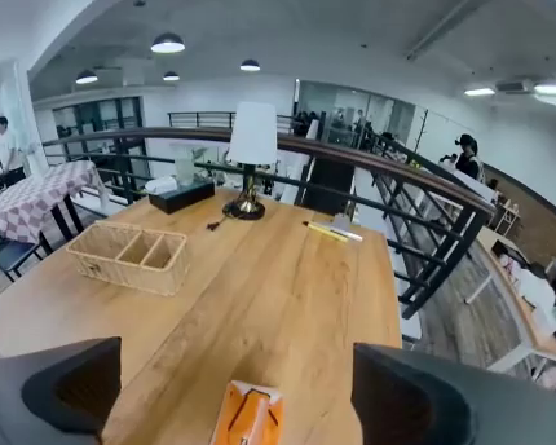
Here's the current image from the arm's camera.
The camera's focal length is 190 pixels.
The spot at pixel (263,95) lies at roughly 5.7 m from the camera.
As for the container located at (129,256) and the spot at pixel (210,117), the farther away is the spot at pixel (210,117).
Between the spot at pixel (255,352) and the spot at pixel (383,238), the lens is nearest to the spot at pixel (255,352).
